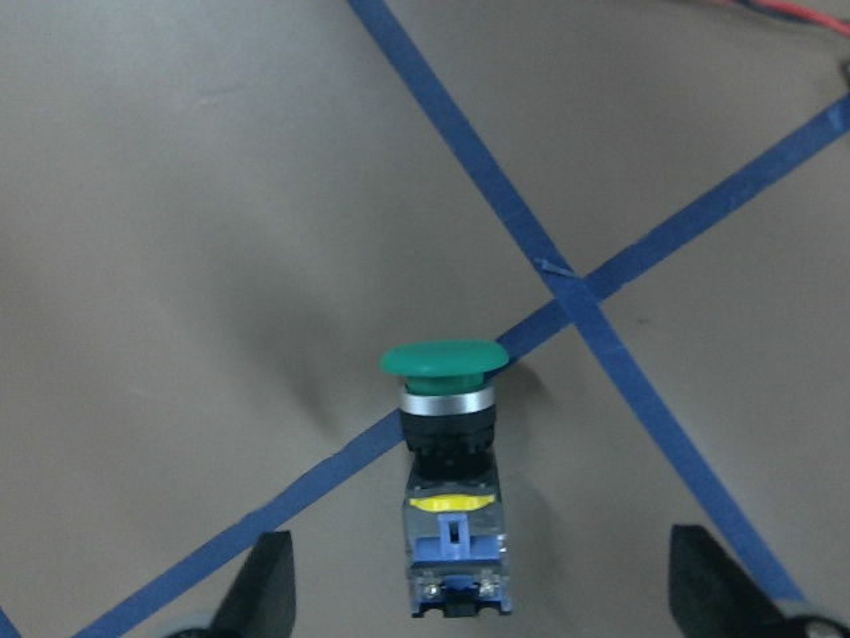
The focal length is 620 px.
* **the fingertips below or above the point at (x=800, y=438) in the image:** below
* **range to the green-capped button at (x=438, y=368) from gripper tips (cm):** 4.7
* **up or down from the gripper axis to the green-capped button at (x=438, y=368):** up
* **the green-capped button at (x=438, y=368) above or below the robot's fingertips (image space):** above
